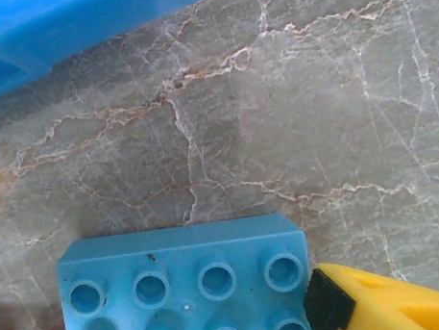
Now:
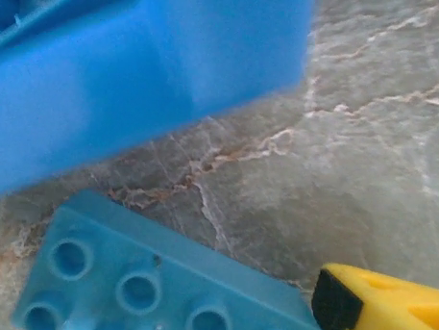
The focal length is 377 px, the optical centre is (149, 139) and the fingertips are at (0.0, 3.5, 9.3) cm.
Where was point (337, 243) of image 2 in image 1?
[293, 146]
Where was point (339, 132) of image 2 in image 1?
[289, 48]
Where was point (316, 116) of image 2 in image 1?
[269, 35]
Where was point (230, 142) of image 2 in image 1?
[196, 62]
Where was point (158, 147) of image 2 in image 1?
[135, 70]
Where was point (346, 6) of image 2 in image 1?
out of view
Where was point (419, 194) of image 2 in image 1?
[360, 98]
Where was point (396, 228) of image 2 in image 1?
[343, 129]
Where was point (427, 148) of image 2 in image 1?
[365, 58]
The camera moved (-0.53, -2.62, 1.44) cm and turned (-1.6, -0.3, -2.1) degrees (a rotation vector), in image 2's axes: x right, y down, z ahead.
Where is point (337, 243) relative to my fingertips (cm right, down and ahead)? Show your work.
In image 1: (293, 146)
Lens distortion: small
With the camera's turn undone = (293, 146) rotated by (1.6, 0.3, 2.1) degrees = (295, 141)
Shift in y = 141 - 243 = -102 px
Pixels from centre = 141 - 139 = 2 px
Depth = (focal length · move down - pixels from centre · move ahead) / shift = (377 · (-2.62) - 2 · 1.44) / (-102) = (-987.74 - 2.88) / (-102) = -990.62 / (-102) = 9.7 cm
Right of the camera = (x - centre x) · depth / focal length = (337 - 149) · 9.7 / 377 = 4.8 cm
Down from the camera = (y - centre y) · depth / focal length = (243 - 139) · 9.7 / 377 = 2.7 cm
From the fingertips = (right, down, depth) - fingertips = (4.8, 2.7, 9.7) - (0.0, 3.5, 9.3) = (4.8, -0.8, 0.4) cm
Between the fingers? maybe
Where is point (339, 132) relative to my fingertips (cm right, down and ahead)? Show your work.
In image 1: (289, 48)
Lens distortion: small
With the camera's turn undone = (289, 48) rotated by (1.6, 0.3, 2.1) degrees = (296, 42)
Shift in y = 42 - 132 = -90 px
Pixels from centre = 42 - 139 = -97 px
Depth = (focal length · move down - pixels from centre · move ahead) / shift = (377 · (-2.62) - (-97) · 1.44) / (-90) = (-987.74 - (-139.68)) / (-90) = -848.06 / (-90) = 9.4 cm
Right of the camera = (x - centre x) · depth / focal length = (339 - 149) · 9.4 / 377 = 4.7 cm
Down from the camera = (y - centre y) · depth / focal length = (132 - 139) · 9.4 / 377 = -0.2 cm
From the fingertips = (right, down, depth) - fingertips = (4.7, -0.2, 9.4) - (0.0, 3.5, 9.3) = (4.7, -3.7, 0.1) cm
Between the fingers? no
